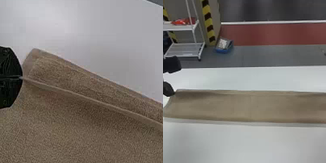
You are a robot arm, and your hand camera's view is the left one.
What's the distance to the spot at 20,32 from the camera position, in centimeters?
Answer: 26.9cm.
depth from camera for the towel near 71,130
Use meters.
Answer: 0.230m.
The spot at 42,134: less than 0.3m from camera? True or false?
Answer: True.
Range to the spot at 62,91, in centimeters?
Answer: 24.0cm.
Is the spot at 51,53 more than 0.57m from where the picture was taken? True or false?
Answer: False.
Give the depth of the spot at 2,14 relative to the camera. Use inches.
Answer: 10.9in.
